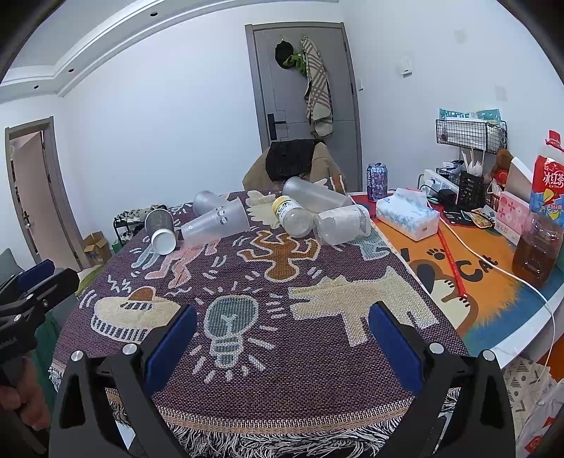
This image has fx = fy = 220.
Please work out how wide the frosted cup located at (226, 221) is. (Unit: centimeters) 6.8
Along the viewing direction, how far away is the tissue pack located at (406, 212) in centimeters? 41.2
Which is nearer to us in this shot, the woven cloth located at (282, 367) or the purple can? woven cloth
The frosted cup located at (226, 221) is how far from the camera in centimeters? 47.1
